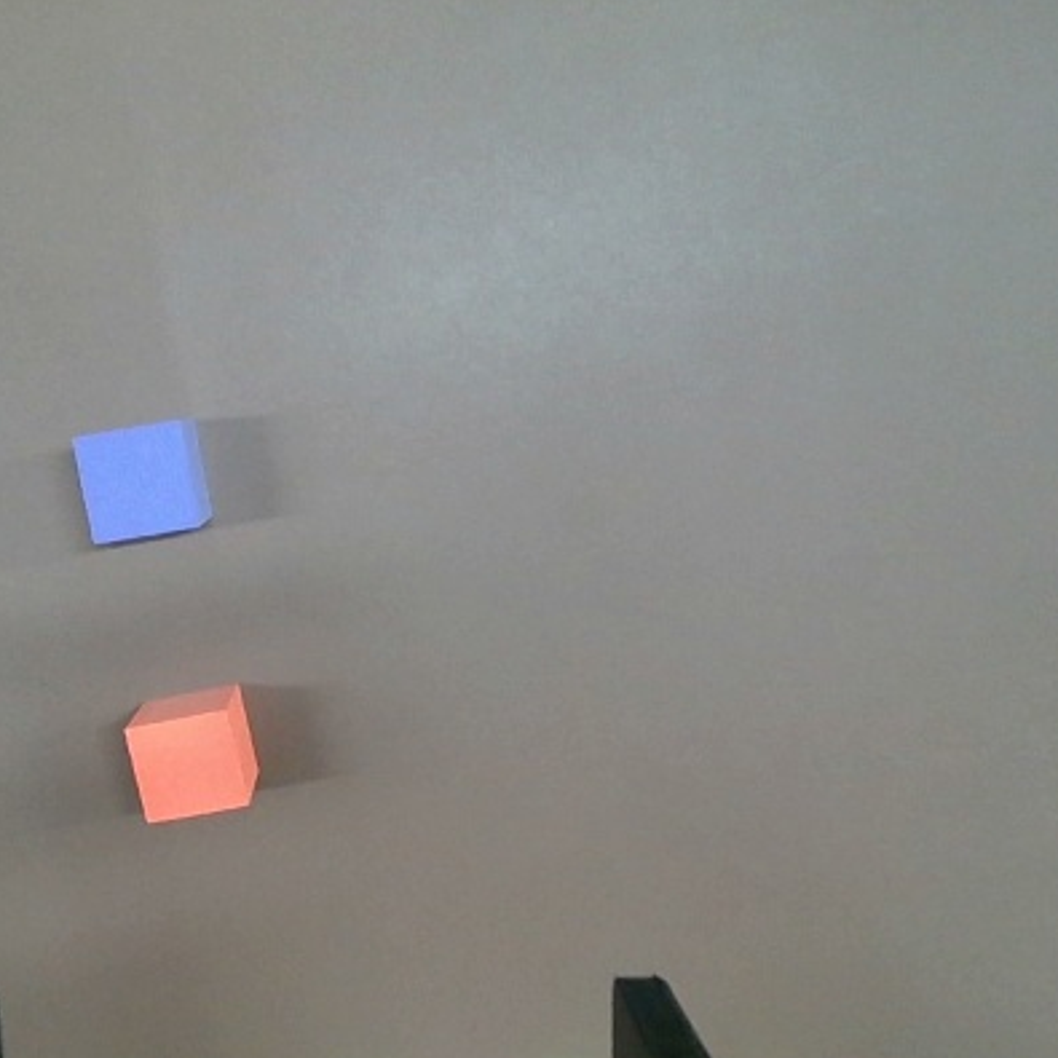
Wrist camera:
How wide is the blue block at (140, 475), for grasping purposes in mm?
That'd be about 67 mm.
Estimate how far from the lens the blue block at (140, 475) is. Answer in mm.
I'd estimate 570 mm.
Could you tell me whether the orange block at (194, 756) would fit into a gap 36 mm wide? Yes or no?
no
